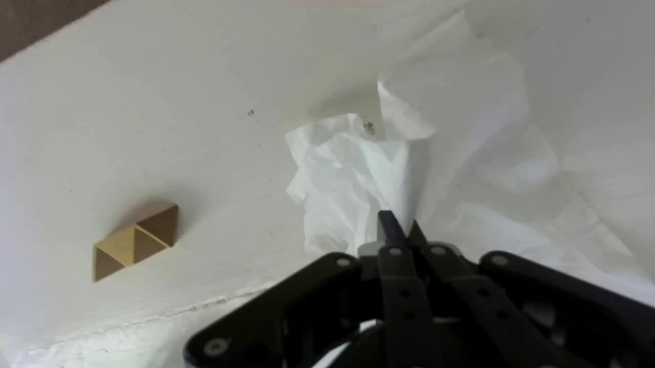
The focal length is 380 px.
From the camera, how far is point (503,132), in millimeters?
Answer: Roughly 165 mm.
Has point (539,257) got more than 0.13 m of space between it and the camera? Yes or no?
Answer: yes
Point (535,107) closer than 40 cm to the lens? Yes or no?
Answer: yes
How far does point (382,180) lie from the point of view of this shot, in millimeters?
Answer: Maybe 162 mm.
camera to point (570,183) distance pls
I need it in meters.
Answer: Maybe 0.17 m.
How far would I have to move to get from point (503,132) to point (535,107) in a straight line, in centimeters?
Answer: 2 cm
